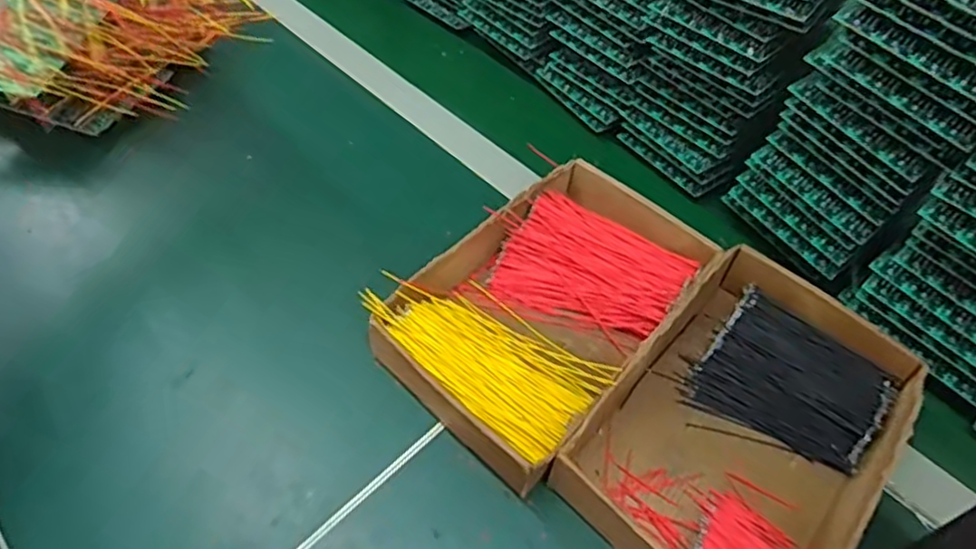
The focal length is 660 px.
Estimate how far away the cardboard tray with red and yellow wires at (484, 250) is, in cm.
48.1
